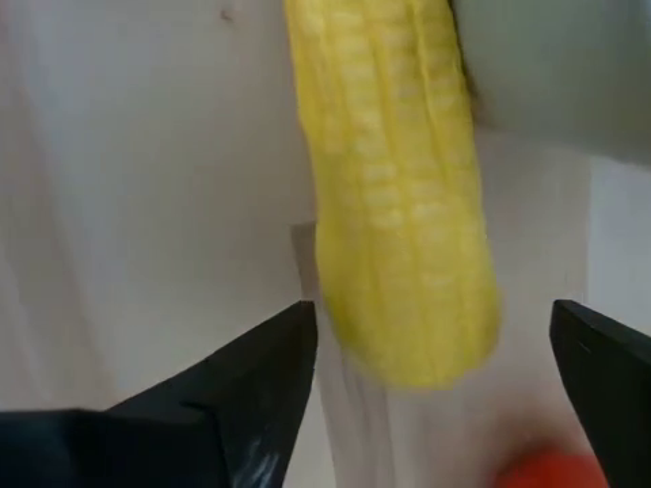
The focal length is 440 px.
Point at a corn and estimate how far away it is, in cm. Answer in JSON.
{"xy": [395, 204], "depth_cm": 8.3}
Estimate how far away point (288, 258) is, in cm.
11.7
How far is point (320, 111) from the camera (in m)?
0.081
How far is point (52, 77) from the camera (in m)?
0.095
